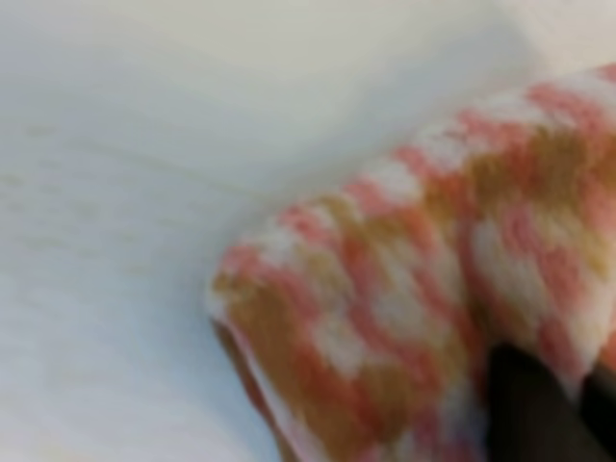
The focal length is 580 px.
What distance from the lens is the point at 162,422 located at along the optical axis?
114 mm

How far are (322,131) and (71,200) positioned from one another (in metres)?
0.048

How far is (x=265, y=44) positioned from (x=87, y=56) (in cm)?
3.1

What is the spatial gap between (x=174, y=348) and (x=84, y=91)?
0.163ft

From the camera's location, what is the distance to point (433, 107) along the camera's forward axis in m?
0.116

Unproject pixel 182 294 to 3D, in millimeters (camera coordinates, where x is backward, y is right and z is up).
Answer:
(-111, -22, -9)

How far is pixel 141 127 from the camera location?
106 mm

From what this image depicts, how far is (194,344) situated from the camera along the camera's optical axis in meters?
0.113

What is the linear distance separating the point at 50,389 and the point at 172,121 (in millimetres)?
54

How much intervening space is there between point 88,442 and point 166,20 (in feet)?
0.260

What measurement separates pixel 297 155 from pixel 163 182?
1.01 inches

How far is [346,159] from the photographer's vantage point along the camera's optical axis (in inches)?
4.48

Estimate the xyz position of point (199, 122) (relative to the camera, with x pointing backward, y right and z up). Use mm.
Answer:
(-108, -18, 23)

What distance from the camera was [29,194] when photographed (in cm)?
10.4

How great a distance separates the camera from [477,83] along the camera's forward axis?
0.117 m

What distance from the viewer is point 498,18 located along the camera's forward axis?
0.115m

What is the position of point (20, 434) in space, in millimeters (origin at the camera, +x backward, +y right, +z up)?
(-110, -51, -35)

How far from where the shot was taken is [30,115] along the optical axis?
0.336 ft
